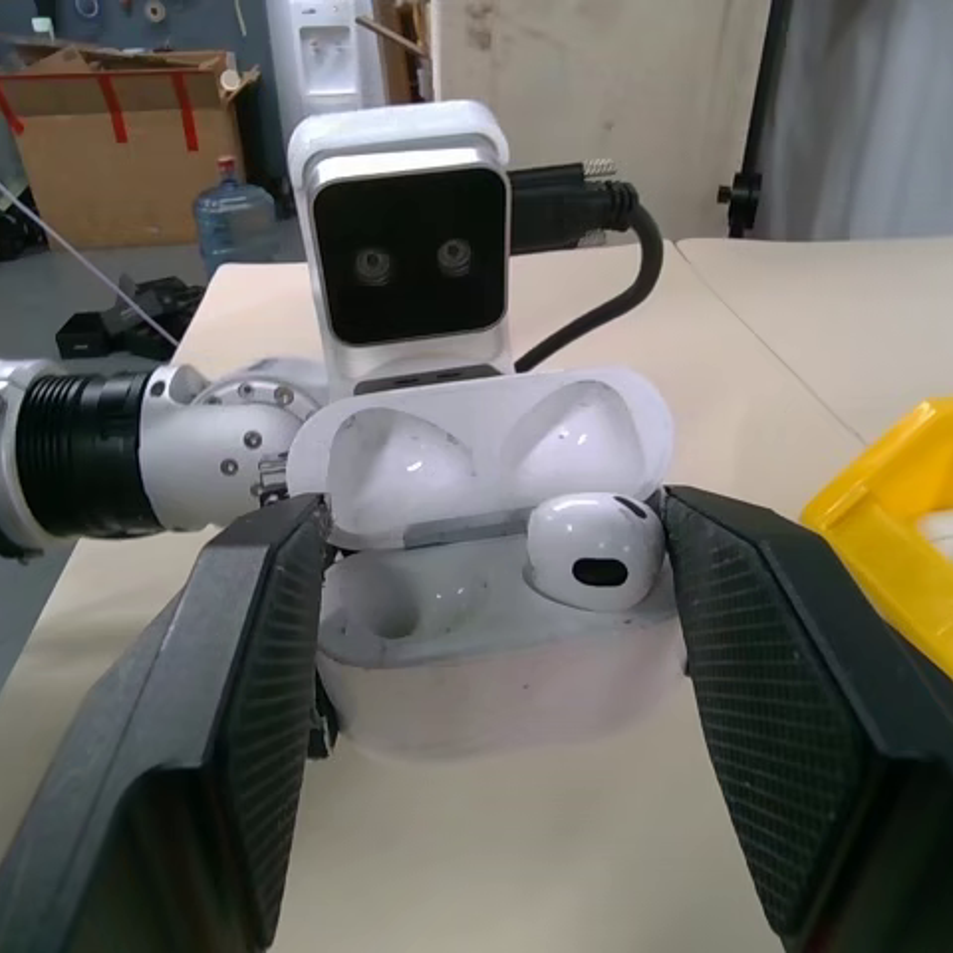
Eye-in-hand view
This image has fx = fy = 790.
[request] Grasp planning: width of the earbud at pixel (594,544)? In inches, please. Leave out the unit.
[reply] 0.7
